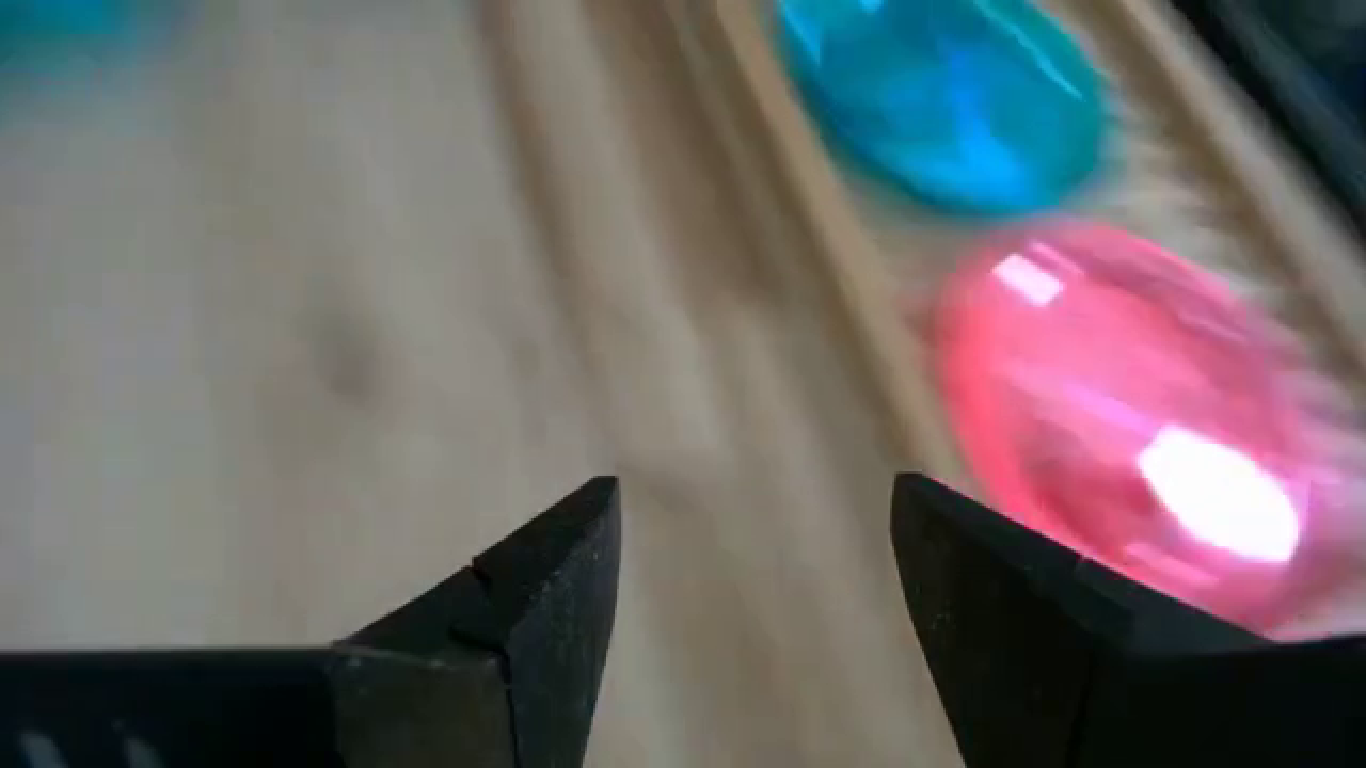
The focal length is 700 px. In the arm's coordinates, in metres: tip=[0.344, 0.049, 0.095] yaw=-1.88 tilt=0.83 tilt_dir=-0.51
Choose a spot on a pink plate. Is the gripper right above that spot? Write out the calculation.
Pink plate: at (1130, 427)
Going straight down, the gripper lands at: (657, 602)
Error right in the picture ≈ 0.184 m
Error up in the picture ≈ 0.071 m
Picture right, in the arm's axes = (cos(yaw), sin(yaw)) = (cos(-1.88), sin(-1.88)) = (-0.304, -0.953)
Picture up, in the arm's axes = (-sin(yaw), cos(yaw)) = (0.953, -0.304)
Move = error right × picture right + error up × picture up = 0.184 × (-0.304, -0.953) + 0.071 × (0.953, -0.304) = (0.012, -0.197) m
New position = tip + move = (0.344, 0.049) + (0.012, -0.197) = (0.356, -0.148) m
Length of the move = √(0.012² + (-0.197)²) = 0.197 m
Lined up (within 0.02 m)? 0.197 ≥ 0.02, so no
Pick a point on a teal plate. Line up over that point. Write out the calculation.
Teal plate: at (938, 97)
Going straight down, the gripper lands at: (657, 602)
Error right in the picture ≈ 0.122 m
Error up in the picture ≈ 0.223 m
Picture right, in the arm's axes = (cos(yaw), sin(yaw)) = (cos(-1.88), sin(-1.88)) = (-0.304, -0.953)
Picture up, in the arm's axes = (-sin(yaw), cos(yaw)) = (0.953, -0.304)
Move = error right × picture right + error up × picture up = 0.122 × (-0.304, -0.953) + 0.223 × (0.953, -0.304) = (0.175, -0.184) m
New position = tip + move = (0.344, 0.049) + (0.175, -0.184) = (0.519, -0.135) m
Length of the move = √(0.175² + (-0.184)²) = 0.254 m
Lined up to begin with (within 0.02 m)? 0.254 ≥ 0.02, so no
